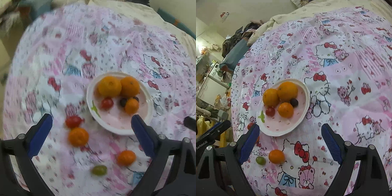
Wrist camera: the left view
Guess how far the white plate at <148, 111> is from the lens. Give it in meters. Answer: 0.254
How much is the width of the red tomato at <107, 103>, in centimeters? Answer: 3.1
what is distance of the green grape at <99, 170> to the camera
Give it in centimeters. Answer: 16.0
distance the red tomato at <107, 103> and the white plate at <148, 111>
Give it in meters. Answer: 0.128
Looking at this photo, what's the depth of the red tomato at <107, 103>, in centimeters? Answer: 25.3
